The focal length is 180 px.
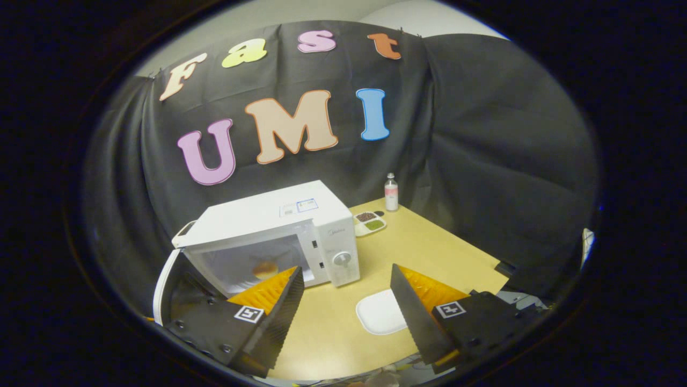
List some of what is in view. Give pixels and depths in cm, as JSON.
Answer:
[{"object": "condiment dish", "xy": [370, 221], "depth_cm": 71.1}, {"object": "white microwave", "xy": [257, 217], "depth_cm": 35.7}, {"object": "small white plate", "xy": [381, 312], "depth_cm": 31.4}, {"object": "wooden table", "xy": [429, 247], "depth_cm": 50.9}, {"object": "brown bun", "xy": [264, 269], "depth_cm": 42.0}, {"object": "bottle", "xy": [390, 192], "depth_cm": 74.1}]

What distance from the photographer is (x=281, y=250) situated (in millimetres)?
519

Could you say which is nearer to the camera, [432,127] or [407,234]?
[407,234]

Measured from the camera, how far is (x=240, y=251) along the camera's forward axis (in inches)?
19.82

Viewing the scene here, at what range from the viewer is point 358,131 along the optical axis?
2.389ft

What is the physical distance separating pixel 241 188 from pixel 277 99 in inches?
17.76

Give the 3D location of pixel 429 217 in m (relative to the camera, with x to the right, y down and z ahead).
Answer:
(0.576, 0.146, 1.047)

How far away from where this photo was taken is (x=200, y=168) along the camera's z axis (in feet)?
1.741

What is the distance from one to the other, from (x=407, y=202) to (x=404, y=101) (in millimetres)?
678

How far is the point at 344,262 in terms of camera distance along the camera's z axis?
36.0 cm

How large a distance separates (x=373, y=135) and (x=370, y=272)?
26.19 inches

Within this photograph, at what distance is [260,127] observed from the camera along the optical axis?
0.571 meters

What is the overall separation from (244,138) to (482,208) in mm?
1195

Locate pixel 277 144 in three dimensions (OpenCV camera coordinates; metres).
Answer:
(-0.268, -0.246, 0.630)

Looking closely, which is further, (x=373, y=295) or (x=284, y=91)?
(x=284, y=91)

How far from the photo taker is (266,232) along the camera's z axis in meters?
0.312

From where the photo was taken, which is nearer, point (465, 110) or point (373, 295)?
point (373, 295)

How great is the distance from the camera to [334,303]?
14.18 inches
